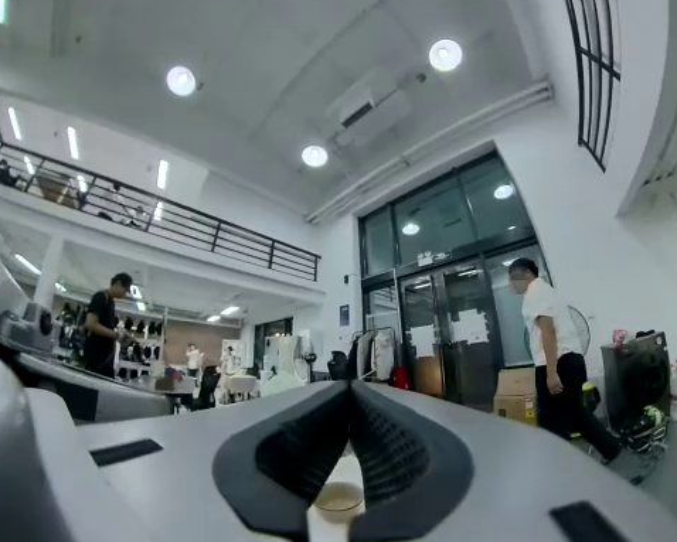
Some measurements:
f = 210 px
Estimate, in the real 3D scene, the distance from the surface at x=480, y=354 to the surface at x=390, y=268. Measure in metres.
Straight line: 2.74 m.

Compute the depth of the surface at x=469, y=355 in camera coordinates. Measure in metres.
Its depth is about 3.16 m.

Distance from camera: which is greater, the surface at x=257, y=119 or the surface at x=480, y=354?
I'd go with the surface at x=257, y=119.

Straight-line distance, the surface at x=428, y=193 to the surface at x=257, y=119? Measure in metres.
It comes to 4.68 m.

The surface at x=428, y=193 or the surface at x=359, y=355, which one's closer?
The nearer one is the surface at x=359, y=355.

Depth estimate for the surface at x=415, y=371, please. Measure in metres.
About 3.79 m.

